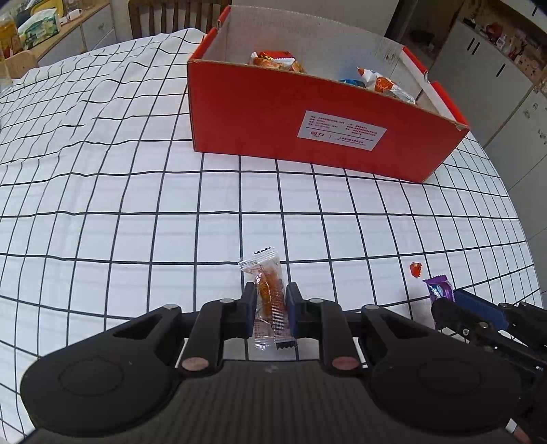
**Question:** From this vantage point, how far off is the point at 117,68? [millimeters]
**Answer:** The camera is 306 mm from the point at 117,68.

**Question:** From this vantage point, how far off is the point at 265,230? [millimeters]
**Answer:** The camera is 223 mm from the point at 265,230.

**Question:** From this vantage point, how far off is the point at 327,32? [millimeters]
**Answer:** The camera is 289 mm from the point at 327,32.

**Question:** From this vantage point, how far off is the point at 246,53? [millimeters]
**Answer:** The camera is 323 mm from the point at 246,53.

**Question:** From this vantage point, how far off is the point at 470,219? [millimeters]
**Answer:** The camera is 278 mm from the point at 470,219.

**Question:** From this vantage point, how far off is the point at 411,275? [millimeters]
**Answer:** The camera is 224 mm from the point at 411,275.

